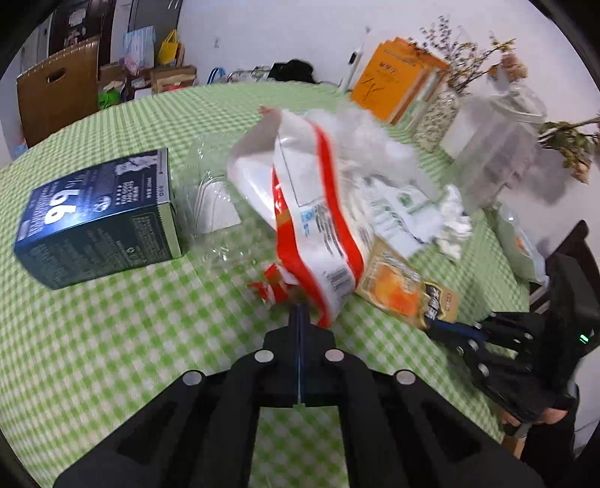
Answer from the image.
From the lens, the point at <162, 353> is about 12.1 cm away.
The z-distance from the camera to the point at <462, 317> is 21.2 cm.
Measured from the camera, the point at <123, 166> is 11.8 cm away.
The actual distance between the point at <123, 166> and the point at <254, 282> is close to 13.1 cm.
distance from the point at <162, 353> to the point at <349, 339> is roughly 13.5 cm
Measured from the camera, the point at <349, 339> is 16.5 cm away.
